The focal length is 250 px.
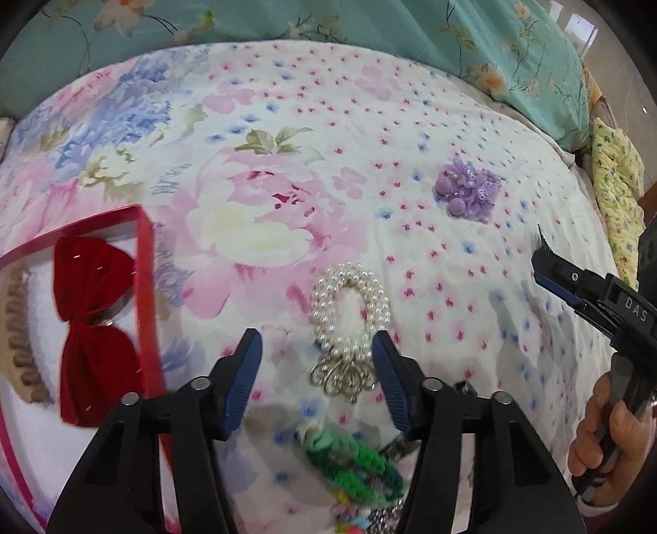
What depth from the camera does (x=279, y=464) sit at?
0.12 m

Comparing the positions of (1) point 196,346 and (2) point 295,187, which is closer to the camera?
(1) point 196,346

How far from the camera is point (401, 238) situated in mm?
196

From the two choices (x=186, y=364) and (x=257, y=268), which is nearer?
(x=186, y=364)

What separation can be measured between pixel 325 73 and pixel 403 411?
0.33 m

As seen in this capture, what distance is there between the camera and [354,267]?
0.581 ft

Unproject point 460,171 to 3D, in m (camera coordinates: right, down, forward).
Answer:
(0.140, -0.097, 0.205)

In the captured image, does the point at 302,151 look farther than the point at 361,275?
Yes

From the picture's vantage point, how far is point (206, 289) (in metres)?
0.14

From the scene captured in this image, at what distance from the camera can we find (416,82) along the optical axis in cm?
26.8

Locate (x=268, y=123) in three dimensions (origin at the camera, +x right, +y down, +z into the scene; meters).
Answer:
(-0.046, -0.141, 0.210)

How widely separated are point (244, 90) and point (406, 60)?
247 mm

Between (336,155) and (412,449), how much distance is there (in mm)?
250

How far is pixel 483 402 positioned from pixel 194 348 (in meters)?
0.15

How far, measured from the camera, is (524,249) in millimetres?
199

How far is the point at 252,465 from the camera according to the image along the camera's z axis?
115 mm

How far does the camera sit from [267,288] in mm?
153

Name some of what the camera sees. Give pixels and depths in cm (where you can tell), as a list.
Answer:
- box (146,263): 12.9 cm
- pearl ring (349,306)
